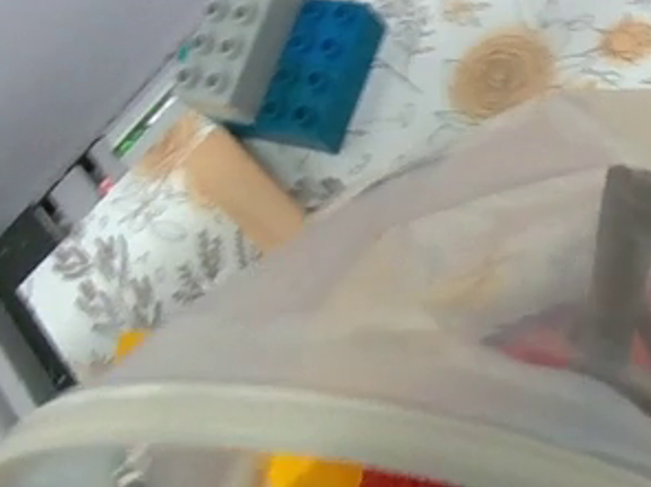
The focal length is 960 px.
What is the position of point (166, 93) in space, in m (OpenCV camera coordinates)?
(-0.076, -0.075, 0.529)

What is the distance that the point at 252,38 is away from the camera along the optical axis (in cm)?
42.6

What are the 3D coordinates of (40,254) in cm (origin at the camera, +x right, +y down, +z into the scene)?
(-13.6, 0.7, 52.7)

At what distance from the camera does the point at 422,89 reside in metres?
0.42

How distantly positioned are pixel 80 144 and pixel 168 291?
0.486 feet

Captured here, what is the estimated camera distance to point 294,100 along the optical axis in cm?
42.8

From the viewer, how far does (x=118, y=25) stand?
0.55 m

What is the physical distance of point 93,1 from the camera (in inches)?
21.10

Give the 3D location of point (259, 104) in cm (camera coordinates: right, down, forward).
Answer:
(-2.5, -5.9, 43.5)

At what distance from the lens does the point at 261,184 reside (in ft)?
1.40

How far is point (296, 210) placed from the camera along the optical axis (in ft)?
1.35

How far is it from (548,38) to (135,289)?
21.5 centimetres

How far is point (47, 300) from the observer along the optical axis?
492 mm

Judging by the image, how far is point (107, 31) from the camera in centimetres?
54.9
